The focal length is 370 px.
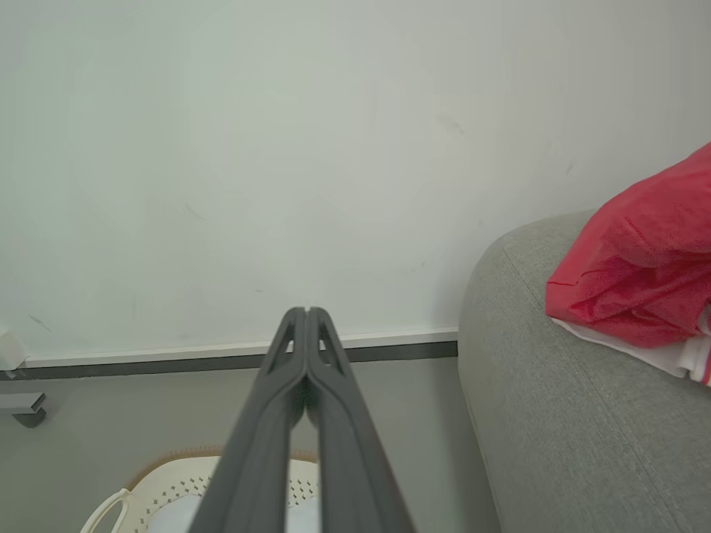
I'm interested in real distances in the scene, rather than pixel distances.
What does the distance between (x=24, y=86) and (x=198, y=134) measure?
0.930 feet

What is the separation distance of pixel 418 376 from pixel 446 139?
42.2 cm

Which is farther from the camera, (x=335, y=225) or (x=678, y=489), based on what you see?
(x=335, y=225)

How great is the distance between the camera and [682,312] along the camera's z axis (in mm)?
221

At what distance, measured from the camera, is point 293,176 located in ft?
1.866

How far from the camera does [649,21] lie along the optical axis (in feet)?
1.543

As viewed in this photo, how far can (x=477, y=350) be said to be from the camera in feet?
1.425

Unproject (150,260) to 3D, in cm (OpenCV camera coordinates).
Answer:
(-38.9, -1.2, 64.6)

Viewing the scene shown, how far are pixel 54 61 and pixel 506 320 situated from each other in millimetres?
699

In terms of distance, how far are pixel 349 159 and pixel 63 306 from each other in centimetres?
68.4

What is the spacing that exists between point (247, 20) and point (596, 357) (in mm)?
534

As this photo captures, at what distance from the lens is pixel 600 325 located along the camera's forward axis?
26.4cm

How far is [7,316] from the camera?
28.35 inches

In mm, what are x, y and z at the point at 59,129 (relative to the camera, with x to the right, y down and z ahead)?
(-474, -223, 533)

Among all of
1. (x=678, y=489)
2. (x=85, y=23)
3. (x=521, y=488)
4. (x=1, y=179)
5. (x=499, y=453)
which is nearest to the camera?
(x=678, y=489)

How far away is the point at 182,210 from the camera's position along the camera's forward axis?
597mm

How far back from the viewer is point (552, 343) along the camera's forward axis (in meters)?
0.309

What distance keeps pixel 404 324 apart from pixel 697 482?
1.720 ft

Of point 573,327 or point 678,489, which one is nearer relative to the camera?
point 678,489

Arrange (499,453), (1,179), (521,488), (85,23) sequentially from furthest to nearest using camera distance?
(1,179)
(85,23)
(499,453)
(521,488)

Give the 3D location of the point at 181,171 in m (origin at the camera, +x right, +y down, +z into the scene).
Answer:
(-0.282, -0.155, 0.565)

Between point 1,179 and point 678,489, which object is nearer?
point 678,489

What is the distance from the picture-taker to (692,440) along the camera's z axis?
20.1 centimetres
